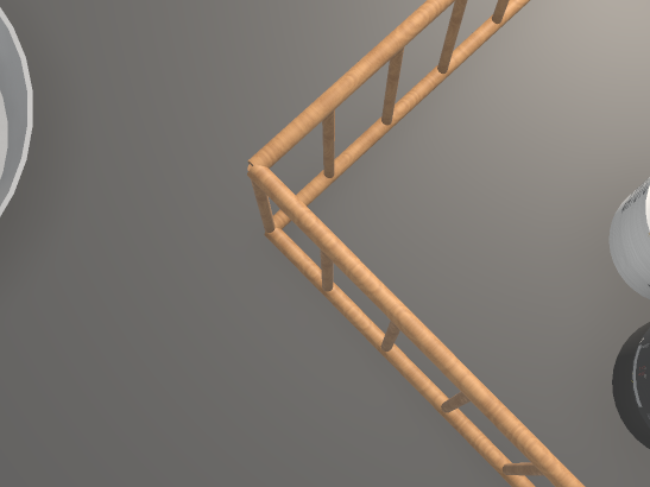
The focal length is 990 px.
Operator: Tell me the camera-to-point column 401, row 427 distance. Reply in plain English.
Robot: Its depth is about 58.3 centimeters.
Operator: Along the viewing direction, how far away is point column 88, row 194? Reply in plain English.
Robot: Its depth is about 61.7 centimeters.
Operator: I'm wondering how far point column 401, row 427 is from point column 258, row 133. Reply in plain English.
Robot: They're about 20.2 centimeters apart.
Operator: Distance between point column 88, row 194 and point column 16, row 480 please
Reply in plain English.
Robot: roughly 17.4 centimeters
